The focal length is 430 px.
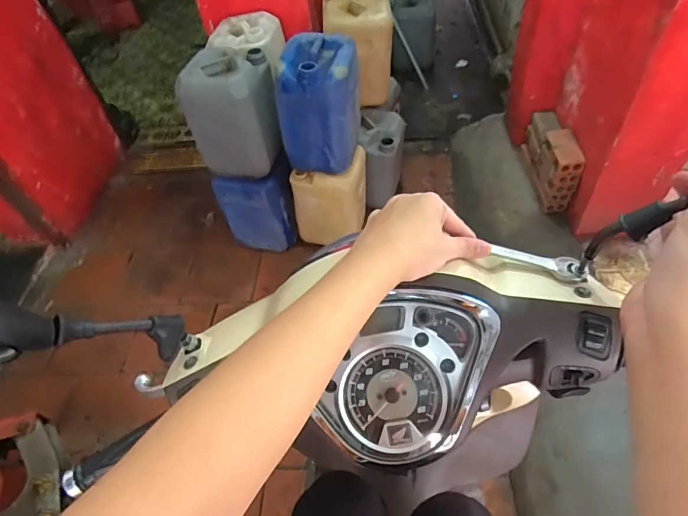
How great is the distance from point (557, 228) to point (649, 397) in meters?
1.80

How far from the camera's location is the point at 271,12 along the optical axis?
5.609 ft

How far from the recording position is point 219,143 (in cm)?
148.8

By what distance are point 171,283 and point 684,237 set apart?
1.85 metres

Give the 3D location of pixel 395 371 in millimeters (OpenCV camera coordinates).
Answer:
(48, 105, 396)

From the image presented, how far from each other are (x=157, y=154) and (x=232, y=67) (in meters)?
1.31

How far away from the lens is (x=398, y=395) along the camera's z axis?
0.39 metres

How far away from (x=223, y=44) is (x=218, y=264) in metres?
0.86

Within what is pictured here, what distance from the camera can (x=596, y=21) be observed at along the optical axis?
1508 mm

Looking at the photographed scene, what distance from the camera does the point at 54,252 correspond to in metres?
1.95

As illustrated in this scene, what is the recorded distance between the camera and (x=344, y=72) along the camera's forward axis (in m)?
1.28

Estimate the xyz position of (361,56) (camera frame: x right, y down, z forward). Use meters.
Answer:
(0.068, -0.786, 1.666)

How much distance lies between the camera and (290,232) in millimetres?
1773

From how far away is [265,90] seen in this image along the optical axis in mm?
1461

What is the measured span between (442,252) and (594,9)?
1.59 m

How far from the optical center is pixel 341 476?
0.53 metres

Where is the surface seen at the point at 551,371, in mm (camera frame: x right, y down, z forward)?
(185, 101, 380)

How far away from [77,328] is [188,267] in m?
1.60

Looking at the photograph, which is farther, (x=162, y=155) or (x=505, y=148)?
(x=162, y=155)

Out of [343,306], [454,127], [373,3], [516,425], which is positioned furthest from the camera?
[454,127]

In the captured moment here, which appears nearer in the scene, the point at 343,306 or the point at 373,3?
the point at 343,306

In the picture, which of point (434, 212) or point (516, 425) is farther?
point (516, 425)

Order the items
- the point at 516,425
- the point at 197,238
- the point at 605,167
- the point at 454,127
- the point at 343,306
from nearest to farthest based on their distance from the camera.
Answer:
1. the point at 343,306
2. the point at 516,425
3. the point at 605,167
4. the point at 197,238
5. the point at 454,127
